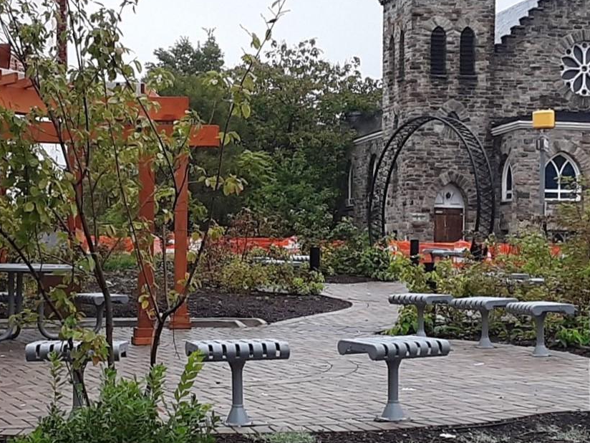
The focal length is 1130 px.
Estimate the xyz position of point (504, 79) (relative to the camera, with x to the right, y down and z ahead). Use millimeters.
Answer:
(7776, -5277, 41601)

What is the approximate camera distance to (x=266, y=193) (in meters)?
42.0

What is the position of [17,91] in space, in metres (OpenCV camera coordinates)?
(-2.53, -1.19, 10.35)

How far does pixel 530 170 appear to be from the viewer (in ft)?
127

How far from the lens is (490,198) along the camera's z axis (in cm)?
3972

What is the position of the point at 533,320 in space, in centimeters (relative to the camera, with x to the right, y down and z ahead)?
(265, 111, 1253)

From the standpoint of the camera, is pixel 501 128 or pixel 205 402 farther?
pixel 501 128

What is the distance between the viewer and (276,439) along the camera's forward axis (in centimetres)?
657

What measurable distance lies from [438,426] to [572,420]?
3.07 feet

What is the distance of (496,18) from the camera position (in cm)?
4844

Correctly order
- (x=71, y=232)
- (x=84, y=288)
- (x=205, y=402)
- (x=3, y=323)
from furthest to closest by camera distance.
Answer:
(x=84, y=288) > (x=3, y=323) > (x=205, y=402) > (x=71, y=232)

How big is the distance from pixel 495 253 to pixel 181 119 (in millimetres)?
10182

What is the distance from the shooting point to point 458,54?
135 feet

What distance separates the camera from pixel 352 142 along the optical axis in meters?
47.4

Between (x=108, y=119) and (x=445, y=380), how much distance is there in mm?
4860

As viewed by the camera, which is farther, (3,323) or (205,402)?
(3,323)

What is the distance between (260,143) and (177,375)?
3896 cm

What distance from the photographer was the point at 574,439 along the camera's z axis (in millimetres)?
6788

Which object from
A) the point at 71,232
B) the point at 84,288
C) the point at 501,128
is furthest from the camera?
the point at 501,128

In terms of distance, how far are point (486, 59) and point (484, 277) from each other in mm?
29594

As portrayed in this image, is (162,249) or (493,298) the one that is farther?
(493,298)

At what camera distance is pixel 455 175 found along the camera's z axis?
1584 inches

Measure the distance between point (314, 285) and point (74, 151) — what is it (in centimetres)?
1313
